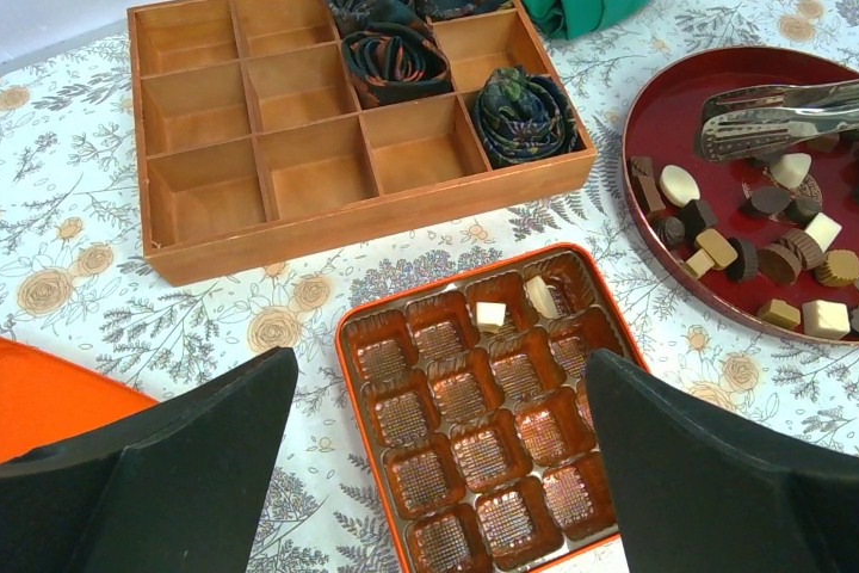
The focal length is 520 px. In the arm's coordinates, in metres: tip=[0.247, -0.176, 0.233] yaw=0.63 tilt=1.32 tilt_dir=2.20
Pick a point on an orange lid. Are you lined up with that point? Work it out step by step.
Orange lid: at (23, 399)
Going straight down, the gripper lands at: (434, 461)
Gap right in the image: about -0.288 m
Gap up in the image: about 0.037 m
Image right, in the arm's axes = (cos(yaw), sin(yaw)) = (cos(0.63), sin(0.63)) = (0.808, 0.589)
Image up, in the arm's axes = (-sin(yaw), cos(yaw)) = (-0.589, 0.808)
Move = gap right * image right + gap up * image up = -0.288 * (0.808, 0.589) + 0.037 * (-0.589, 0.808) = (-0.254, -0.140) m
Goal = tip + move = (0.247, -0.176) + (-0.254, -0.140) = (-0.007, -0.316) m
Length of the move = sqrt((-0.254)^2 + (-0.140)^2) = 0.290 m
Lined up (within 0.02 m)? 0.290 >= 0.02, so no
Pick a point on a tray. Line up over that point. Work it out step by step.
Tray: at (286, 173)
Going straight down, the gripper lands at: (434, 461)
Gap right in the image: about -0.131 m
Gap up in the image: about 0.231 m
Image right, in the arm's axes = (cos(yaw), sin(yaw)) = (cos(0.63), sin(0.63)) = (0.808, 0.589)
Image up, in the arm's axes = (-sin(yaw), cos(yaw)) = (-0.589, 0.808)
Move = gap right * image right + gap up * image up = -0.131 * (0.808, 0.589) + 0.231 * (-0.589, 0.808) = (-0.242, 0.109) m
Goal = tip + move = (0.247, -0.176) + (-0.242, 0.109) = (0.005, -0.067) m
Length of the move = sqrt((-0.242)^2 + 0.109^2) = 0.265 m
Already lined up (within 0.02 m)? 0.265 >= 0.02, so no
